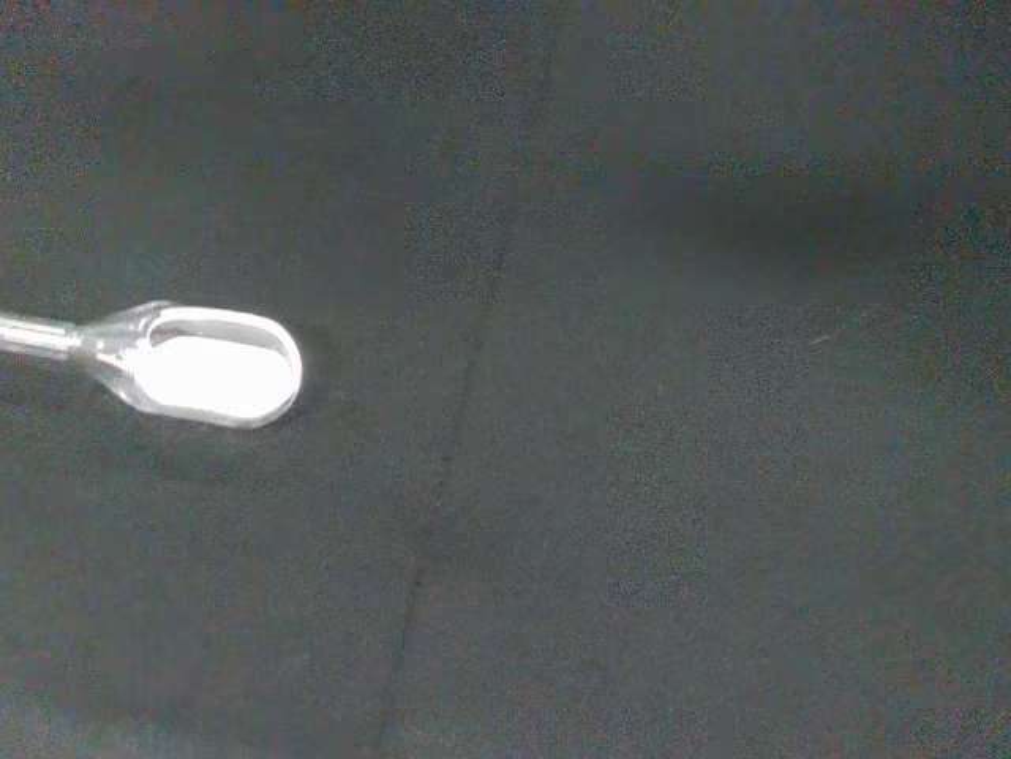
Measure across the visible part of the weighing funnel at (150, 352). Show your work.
Real size ≈ 3.7 cm
Opposite edges: (141, 412), (159, 301)
Size in the image = sqrt((159 - 141)^2 + (412 - 301)^2) = 112 px
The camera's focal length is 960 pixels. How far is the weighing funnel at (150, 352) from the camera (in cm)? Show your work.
Distance from the camera = focal length * real size / size in the image = 960 * 3.7 / 112 = 31.7 cm
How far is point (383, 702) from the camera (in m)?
0.281
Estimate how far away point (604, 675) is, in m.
0.288
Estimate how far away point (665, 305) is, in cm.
34.5
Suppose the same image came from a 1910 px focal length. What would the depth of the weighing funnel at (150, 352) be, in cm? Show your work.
Distance from the camera = focal length * real size / size in the image = 1910 * 3.7 / 112 = 63.1 cm
